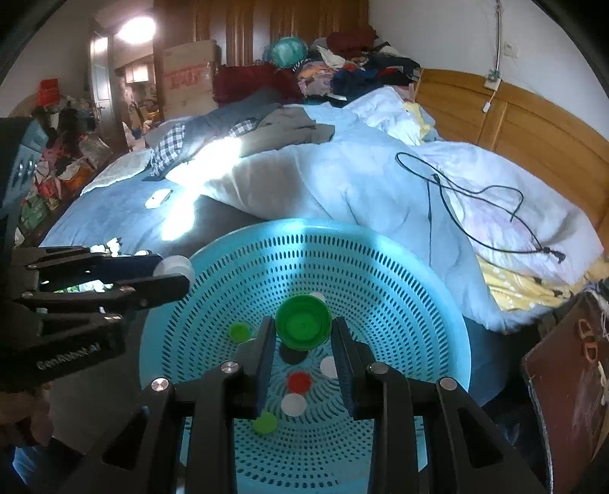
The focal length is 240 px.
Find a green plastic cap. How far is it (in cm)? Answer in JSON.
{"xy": [303, 322], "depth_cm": 11.6}
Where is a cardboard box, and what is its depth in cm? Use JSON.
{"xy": [189, 76], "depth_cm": 117.1}
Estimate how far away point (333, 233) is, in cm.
34.4
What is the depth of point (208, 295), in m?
0.31
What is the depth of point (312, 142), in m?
0.78
